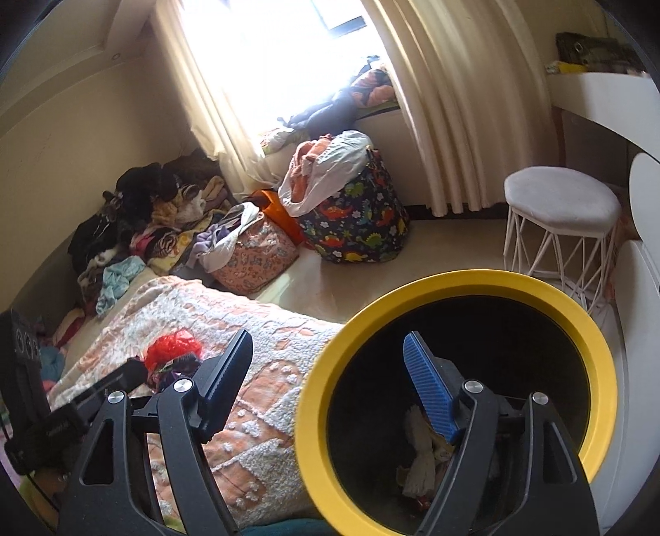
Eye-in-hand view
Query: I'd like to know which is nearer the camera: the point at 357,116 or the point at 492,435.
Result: point at 492,435
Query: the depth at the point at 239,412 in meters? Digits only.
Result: 0.23
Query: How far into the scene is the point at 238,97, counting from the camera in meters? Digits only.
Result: 1.33
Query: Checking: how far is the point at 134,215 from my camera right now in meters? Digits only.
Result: 1.31
